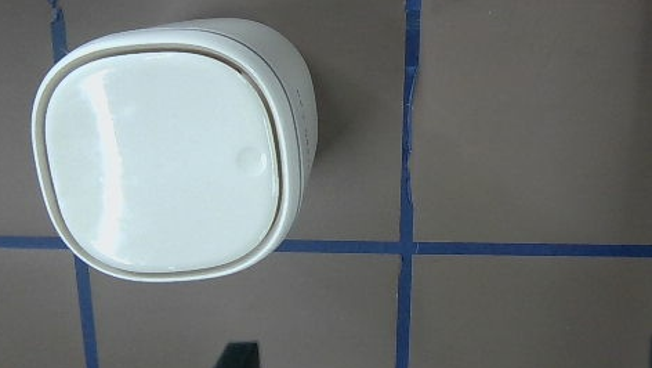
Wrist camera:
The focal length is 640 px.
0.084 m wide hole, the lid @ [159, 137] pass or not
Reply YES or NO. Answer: NO
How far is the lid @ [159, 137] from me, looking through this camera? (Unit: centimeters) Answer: 31.7 cm
